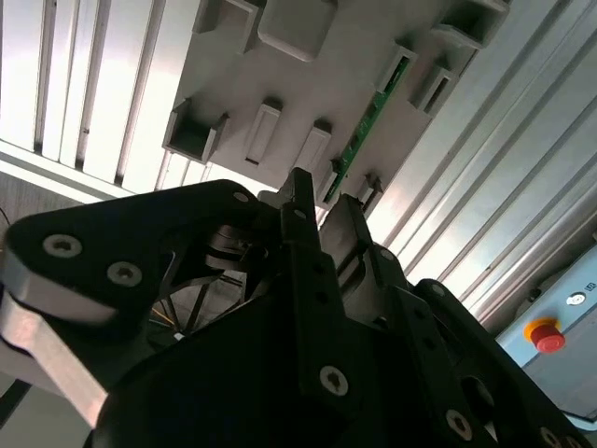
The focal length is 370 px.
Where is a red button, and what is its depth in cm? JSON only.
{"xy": [548, 340], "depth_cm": 37.5}
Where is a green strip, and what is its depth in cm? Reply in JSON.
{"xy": [380, 98], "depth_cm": 29.5}
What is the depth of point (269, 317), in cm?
8.2
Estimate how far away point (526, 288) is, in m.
0.415
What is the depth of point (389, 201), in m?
0.368
